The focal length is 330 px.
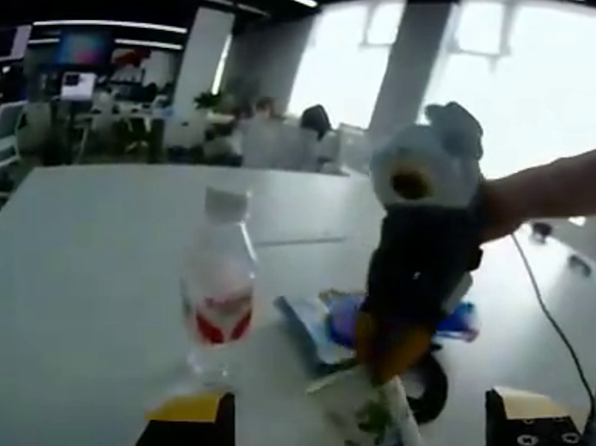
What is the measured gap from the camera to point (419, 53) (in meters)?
2.764

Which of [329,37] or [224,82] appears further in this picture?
[224,82]

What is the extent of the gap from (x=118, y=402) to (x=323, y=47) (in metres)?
4.508

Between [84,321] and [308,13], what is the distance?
509.4 cm

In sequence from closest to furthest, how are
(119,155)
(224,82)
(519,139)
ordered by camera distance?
(519,139) < (119,155) < (224,82)

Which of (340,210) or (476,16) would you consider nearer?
(340,210)

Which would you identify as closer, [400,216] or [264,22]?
[400,216]

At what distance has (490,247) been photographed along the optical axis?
91.3 centimetres

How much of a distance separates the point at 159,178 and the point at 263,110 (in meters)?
2.217

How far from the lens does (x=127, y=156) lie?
3.821 metres

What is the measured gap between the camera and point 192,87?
16.755ft

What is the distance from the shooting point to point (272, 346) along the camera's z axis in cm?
33.7

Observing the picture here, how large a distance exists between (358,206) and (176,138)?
242.0 cm

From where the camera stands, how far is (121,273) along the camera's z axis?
39.9 centimetres

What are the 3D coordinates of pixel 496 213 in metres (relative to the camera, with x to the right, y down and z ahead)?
(0.169, -0.011, 0.244)

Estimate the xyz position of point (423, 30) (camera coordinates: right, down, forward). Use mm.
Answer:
(1156, -1979, 2699)

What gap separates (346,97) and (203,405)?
3.883 metres

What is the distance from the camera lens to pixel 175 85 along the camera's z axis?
5.005 metres

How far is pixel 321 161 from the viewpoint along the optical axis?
2088mm

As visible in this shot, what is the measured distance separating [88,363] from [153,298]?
5.17 inches

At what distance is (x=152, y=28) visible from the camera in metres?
4.820

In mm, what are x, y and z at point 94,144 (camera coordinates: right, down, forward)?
(-2785, -1113, 3741)

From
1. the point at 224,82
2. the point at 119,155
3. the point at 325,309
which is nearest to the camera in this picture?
the point at 325,309
